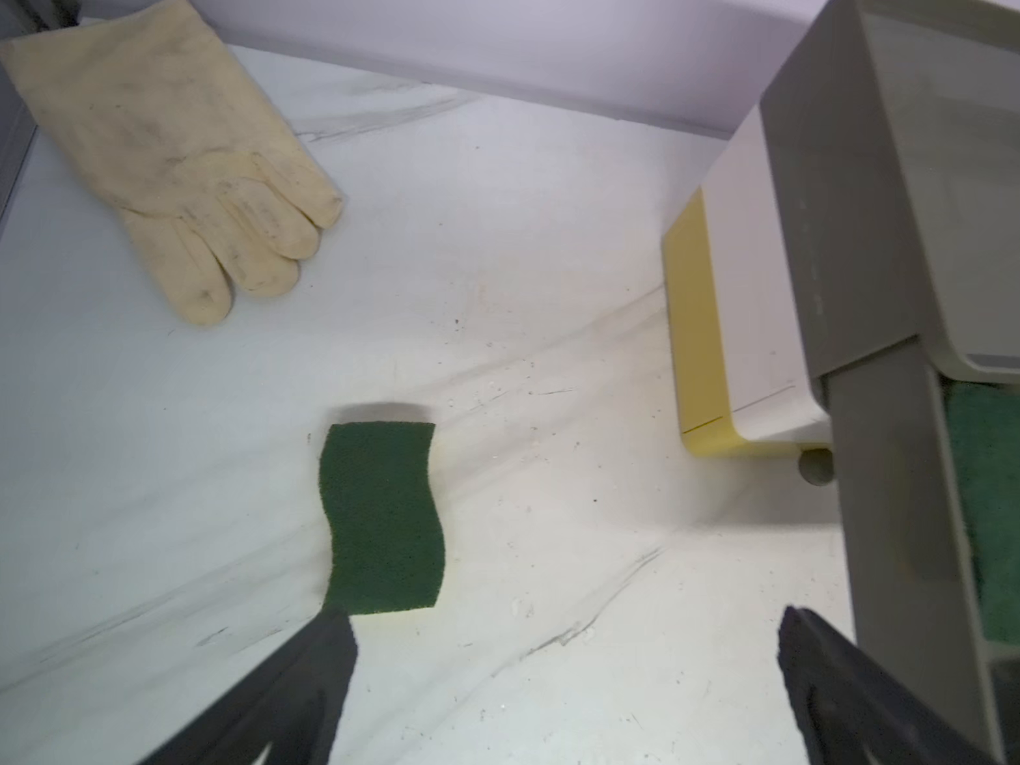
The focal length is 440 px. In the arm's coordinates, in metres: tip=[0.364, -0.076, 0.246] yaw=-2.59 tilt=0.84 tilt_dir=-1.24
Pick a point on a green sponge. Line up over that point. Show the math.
Green sponge: at (1017, 514)
Spot straight below the gripper: (495, 576)
Error right in the image ≈ 0.230 m
Error up in the image ≈ 0.029 m
Image right, in the arm's axes = (cos(yaw), sin(yaw)) = (cos(-2.59), sin(-2.59)) = (-0.852, -0.524)
Image up, in the arm's axes = (-sin(yaw), cos(yaw)) = (0.524, -0.852)
Move = error right × image right + error up × image up = 0.230 × (-0.852, -0.524) + 0.029 × (0.524, -0.852) = (-0.181, -0.145) m
Target = tip + move = (0.364, -0.076) + (-0.181, -0.145) = (0.183, -0.221) m
Length of the move = √((-0.181)² + (-0.145)²) = 0.232 m
Lined up before the move (within 0.02 m)? 0.232 ≥ 0.02, so no
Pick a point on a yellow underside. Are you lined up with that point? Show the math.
Yellow underside: at (382, 514)
Spot straight below the gripper: (495, 576)
Error right in the image ≈ -0.075 m
Error up in the image ≈ 0.037 m
Image right, in the arm's axes = (cos(yaw), sin(yaw)) = (cos(-2.59), sin(-2.59)) = (-0.852, -0.524)
Image up, in the arm's axes = (-sin(yaw), cos(yaw)) = (0.524, -0.852)
Move = error right × image right + error up × image up = -0.075 × (-0.852, -0.524) + 0.037 × (0.524, -0.852) = (0.083, 0.008) m
Target = tip + move = (0.364, -0.076) + (0.083, 0.008) = (0.447, -0.068) m
Length of the move = √(0.083² + 0.008²) = 0.083 m
Lined up (within 0.02 m)? 0.083 ≥ 0.02, so no
